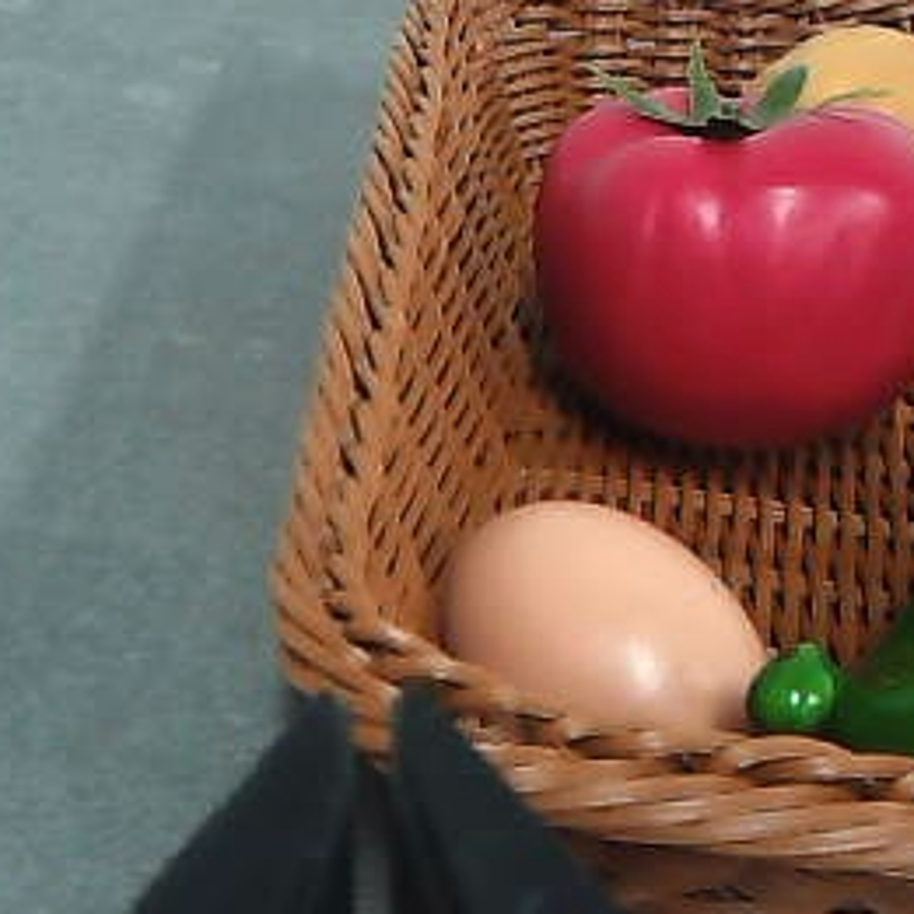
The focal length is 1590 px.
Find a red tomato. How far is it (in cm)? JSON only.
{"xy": [747, 292], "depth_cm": 29.9}
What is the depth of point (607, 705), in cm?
23.1
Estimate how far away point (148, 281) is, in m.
0.394
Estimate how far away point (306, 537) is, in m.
0.228
